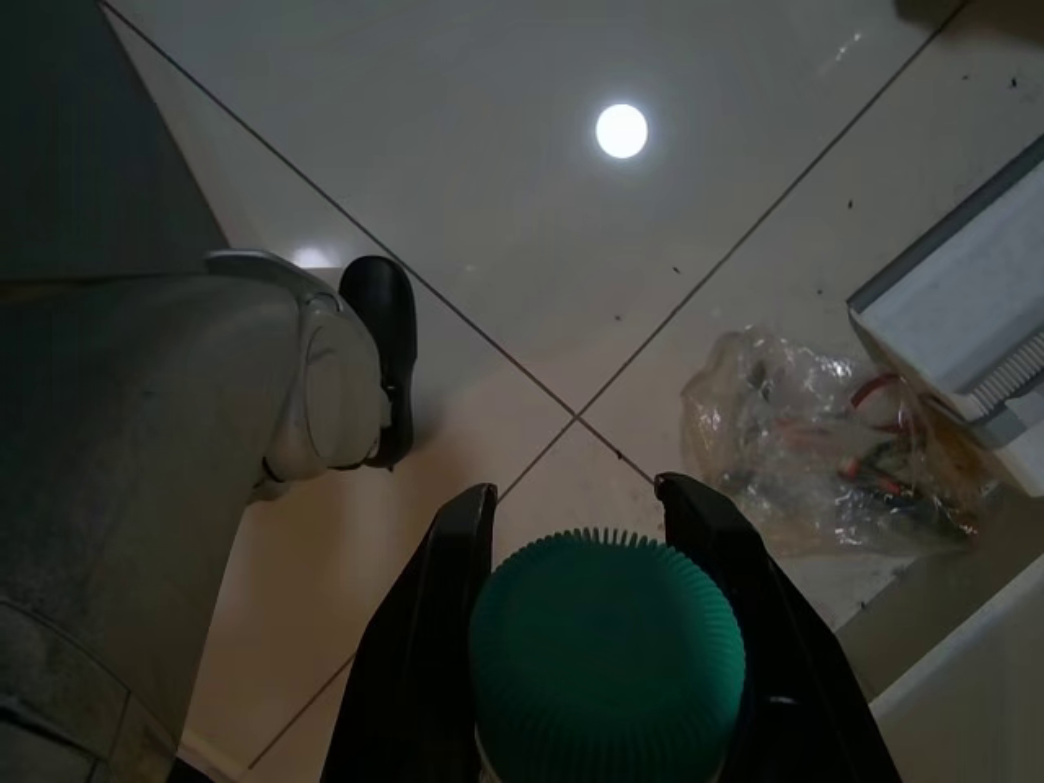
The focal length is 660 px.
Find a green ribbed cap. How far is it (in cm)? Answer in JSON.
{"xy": [610, 664], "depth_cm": 6.7}
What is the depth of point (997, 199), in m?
0.546
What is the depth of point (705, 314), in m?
0.592
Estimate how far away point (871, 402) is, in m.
0.560
